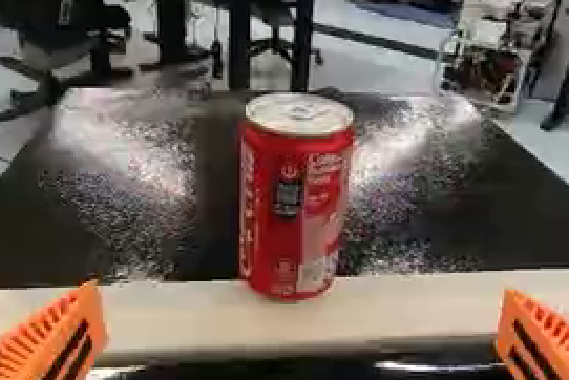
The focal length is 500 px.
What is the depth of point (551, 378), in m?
0.145
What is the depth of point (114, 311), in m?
0.277
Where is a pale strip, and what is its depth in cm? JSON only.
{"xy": [450, 303], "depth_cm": 29.6}
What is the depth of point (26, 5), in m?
1.852
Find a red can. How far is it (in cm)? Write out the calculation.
Position in the image: (299, 204)
Endpoints: (295, 299), (298, 93)
Span in pixels = √((298 − 295)² + (299 − 93)²) = 206 px
True span ≈ 11.3 cm
Distance from the camera = focal length × true span ÷ span in pixels = 500 × 11.3 ÷ 206 = 27.4 cm
